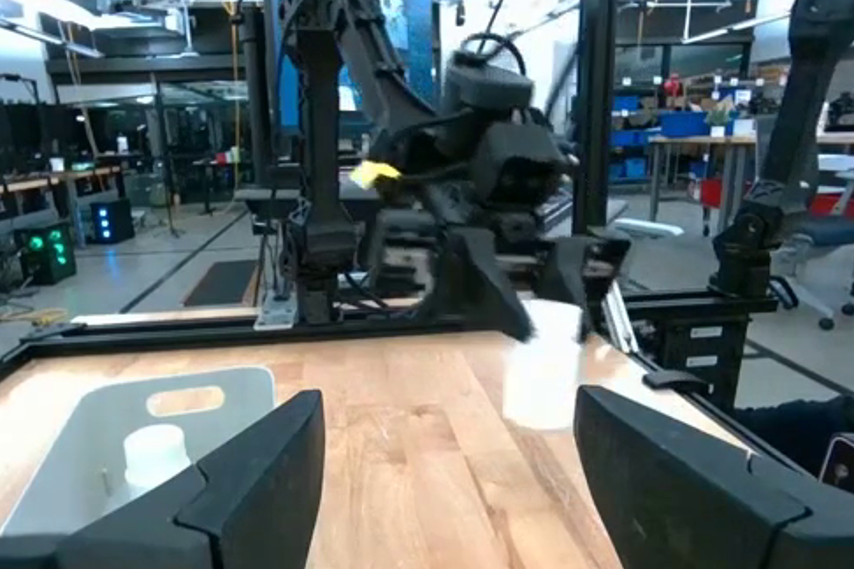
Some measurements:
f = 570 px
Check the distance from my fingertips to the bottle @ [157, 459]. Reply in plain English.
Measured at the fingertips, my distance to the bottle @ [157, 459] is 0.290 m.

